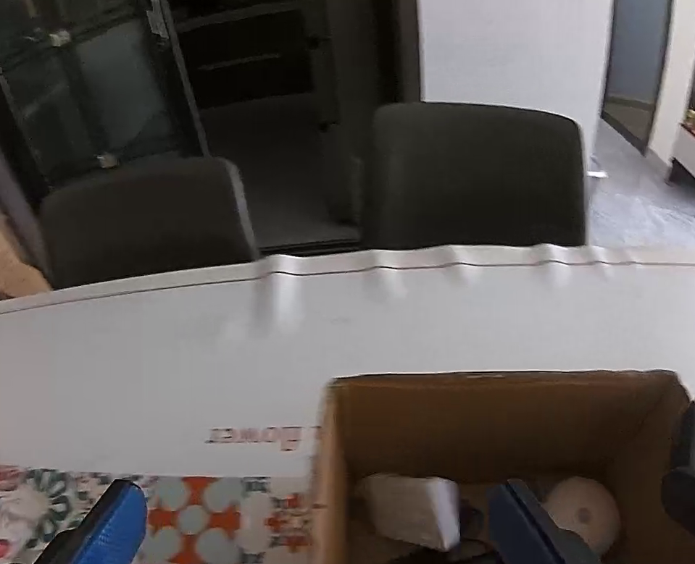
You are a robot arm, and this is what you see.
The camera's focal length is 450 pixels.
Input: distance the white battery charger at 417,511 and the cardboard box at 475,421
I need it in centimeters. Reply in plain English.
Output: The distance separating the white battery charger at 417,511 and the cardboard box at 475,421 is roughly 7.7cm.
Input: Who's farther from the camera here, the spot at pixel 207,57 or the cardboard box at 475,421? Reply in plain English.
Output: Of the spot at pixel 207,57 and the cardboard box at 475,421, the camera is farther from the spot at pixel 207,57.
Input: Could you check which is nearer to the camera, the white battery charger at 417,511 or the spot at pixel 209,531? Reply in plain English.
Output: Of the white battery charger at 417,511 and the spot at pixel 209,531, nearest the camera position is the white battery charger at 417,511.
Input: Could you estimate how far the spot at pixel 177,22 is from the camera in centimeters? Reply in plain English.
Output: The spot at pixel 177,22 appears at a camera distance of 259.6cm.
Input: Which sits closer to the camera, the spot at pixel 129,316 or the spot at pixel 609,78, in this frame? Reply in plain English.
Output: Weighing the spot at pixel 129,316 against the spot at pixel 609,78 for camera distance, the nearer is the spot at pixel 129,316.
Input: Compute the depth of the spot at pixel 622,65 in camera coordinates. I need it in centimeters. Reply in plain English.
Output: The z-distance from the camera to the spot at pixel 622,65 is 270.8cm.
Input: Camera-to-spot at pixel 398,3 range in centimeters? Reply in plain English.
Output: From the look of it, the spot at pixel 398,3 is 104.0cm from the camera.
